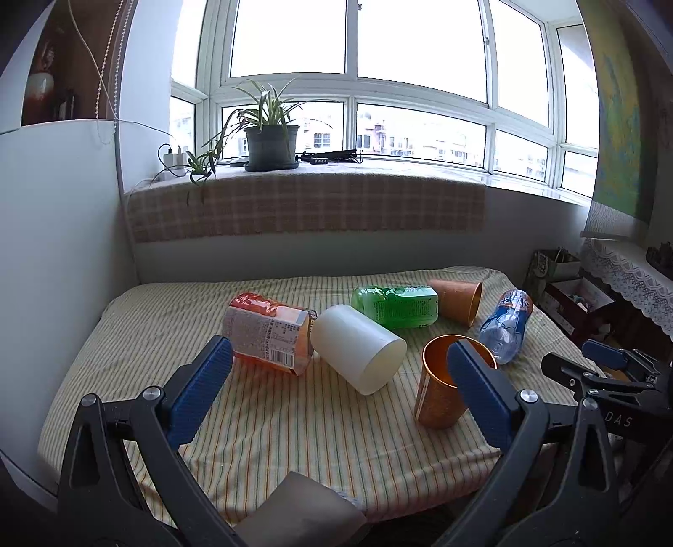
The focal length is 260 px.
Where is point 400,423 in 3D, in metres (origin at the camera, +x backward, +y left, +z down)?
(-0.230, -0.065, 0.163)

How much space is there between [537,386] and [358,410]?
244mm

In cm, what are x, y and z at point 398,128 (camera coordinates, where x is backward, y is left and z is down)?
(-123.0, -32.4, -74.3)

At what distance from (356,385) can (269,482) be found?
13.2 cm

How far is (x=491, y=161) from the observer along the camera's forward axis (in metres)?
1.311

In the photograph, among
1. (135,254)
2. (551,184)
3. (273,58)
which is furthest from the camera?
(551,184)

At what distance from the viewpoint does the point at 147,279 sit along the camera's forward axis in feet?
1.824

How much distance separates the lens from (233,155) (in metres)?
1.171

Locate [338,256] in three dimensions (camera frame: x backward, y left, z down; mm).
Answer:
(-608, -1, -24)

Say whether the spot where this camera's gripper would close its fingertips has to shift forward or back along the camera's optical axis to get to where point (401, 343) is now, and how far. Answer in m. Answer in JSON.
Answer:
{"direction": "forward", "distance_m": 0.131}

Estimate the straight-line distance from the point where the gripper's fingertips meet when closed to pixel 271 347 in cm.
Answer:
15.2

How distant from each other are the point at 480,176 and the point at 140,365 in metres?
1.671

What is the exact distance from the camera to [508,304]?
318 mm

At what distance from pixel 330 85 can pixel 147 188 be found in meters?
0.992

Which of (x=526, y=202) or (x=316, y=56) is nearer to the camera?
(x=526, y=202)

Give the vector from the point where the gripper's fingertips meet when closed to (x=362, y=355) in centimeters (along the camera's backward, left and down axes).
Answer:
(-11.1, -2.4, 5.1)

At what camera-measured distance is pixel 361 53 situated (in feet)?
3.307

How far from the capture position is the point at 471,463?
172mm

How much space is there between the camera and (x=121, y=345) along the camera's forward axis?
28.9 cm

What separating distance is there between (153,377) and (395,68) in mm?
1558

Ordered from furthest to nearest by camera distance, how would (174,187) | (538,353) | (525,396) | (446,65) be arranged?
(446,65) > (174,187) > (538,353) > (525,396)

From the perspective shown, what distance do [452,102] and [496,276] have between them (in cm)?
117.4

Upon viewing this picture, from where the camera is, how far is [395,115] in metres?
1.192

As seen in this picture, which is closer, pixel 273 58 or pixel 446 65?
pixel 273 58

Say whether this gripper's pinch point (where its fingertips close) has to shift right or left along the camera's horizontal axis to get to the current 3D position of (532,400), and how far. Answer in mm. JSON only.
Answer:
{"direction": "right", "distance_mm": 63}

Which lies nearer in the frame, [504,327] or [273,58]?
[504,327]

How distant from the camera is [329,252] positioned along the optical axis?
1.970 ft
